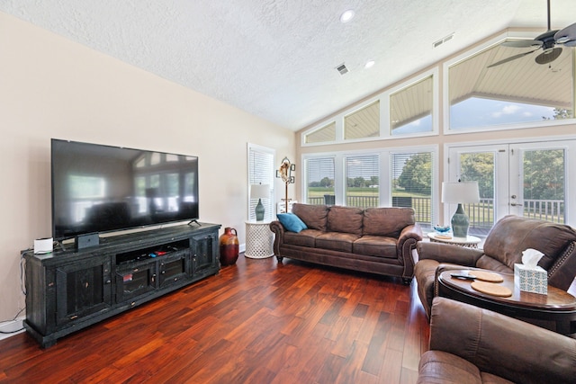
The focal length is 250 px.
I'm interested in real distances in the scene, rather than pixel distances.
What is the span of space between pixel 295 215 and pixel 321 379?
3.10 m

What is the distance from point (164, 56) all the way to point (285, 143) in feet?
11.3

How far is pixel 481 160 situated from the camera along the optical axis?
14.8 ft

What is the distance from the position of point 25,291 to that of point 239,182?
3.07 meters

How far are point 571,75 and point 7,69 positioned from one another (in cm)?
734

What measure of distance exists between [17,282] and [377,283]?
3835mm

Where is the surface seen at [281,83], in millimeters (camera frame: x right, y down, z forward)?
(-113, -1825, 4117)

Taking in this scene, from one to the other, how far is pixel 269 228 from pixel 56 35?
359cm

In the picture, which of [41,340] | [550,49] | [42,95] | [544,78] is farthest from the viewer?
[544,78]

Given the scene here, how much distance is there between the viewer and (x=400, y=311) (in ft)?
8.37

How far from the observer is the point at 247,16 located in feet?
8.86

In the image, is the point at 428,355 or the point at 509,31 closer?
the point at 428,355

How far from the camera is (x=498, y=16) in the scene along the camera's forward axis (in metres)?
3.86

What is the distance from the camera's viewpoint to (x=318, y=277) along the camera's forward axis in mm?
3525

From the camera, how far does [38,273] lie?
2025mm

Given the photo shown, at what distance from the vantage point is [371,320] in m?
2.38

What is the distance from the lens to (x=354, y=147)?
5699 mm

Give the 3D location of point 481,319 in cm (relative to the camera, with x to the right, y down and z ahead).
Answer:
(96, 63, 122)

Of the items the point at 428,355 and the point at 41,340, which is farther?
the point at 41,340

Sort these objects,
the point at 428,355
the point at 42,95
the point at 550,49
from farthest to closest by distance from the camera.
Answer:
the point at 550,49 > the point at 42,95 > the point at 428,355

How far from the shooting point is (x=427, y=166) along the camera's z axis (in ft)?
16.3

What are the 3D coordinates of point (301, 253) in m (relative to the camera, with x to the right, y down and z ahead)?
(0.23, 0.99, 3.98)

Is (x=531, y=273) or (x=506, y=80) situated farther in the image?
(x=506, y=80)
